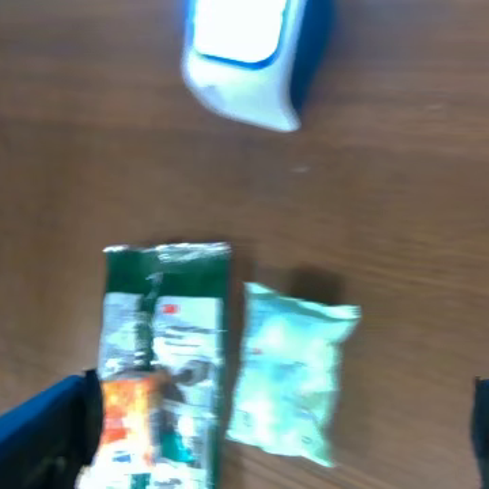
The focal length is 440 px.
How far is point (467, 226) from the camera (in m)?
0.307
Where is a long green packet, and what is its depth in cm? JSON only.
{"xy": [166, 290], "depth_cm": 38.1}
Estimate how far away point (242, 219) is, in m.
0.376
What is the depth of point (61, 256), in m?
0.453
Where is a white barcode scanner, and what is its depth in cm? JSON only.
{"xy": [257, 40], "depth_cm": 30.8}
